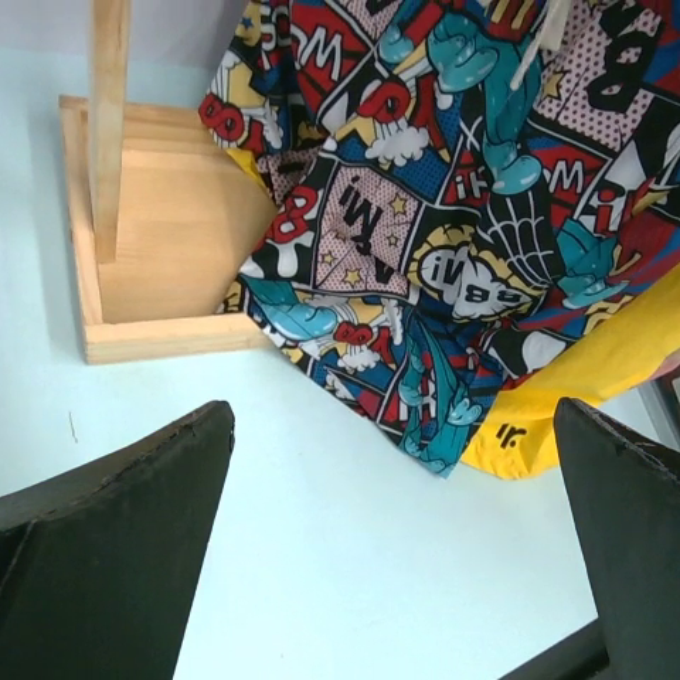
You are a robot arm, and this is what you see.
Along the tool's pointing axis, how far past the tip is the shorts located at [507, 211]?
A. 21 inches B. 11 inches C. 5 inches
B
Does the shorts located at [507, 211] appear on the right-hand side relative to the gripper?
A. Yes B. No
A
